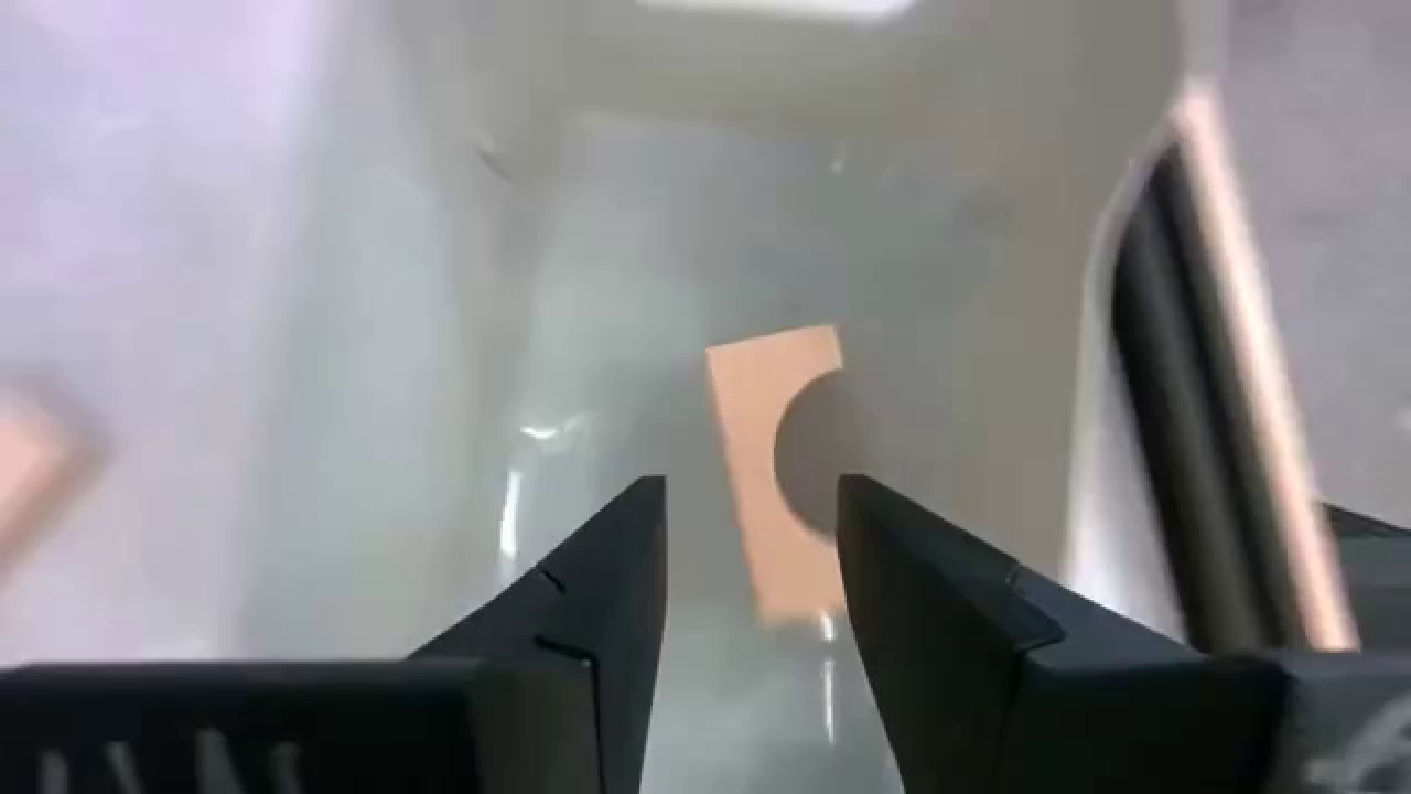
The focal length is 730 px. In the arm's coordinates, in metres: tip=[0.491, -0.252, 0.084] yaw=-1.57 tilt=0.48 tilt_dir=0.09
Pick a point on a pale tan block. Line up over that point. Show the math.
Pale tan block: at (755, 468)
Spot straight below the gripper: (755, 502)
Offset right in the picture ~ 0.000 m
Offset up in the picture ~ 0.009 m
Picture right, in the arm's axes = (cos(yaw), sin(yaw)) = (cos(-1.57), sin(-1.57)) = (0.001, -1.000)
Picture up, in the arm's axes = (-sin(yaw), cos(yaw)) = (1.000, 0.001)
Move = offset right * picture right + offset up * picture up = 0.000 * (0.001, -1.000) + 0.009 * (1.000, 0.001) = (0.009, 0.000) m
Target = tip + move = (0.491, -0.252) + (0.009, 0.000) = (0.500, -0.252) m
Distance to move = sqrt(0.009**2 + 0.000**2) = 0.009 m
Already lined up (within 0.02 m)? 0.009 < 0.02, so yes
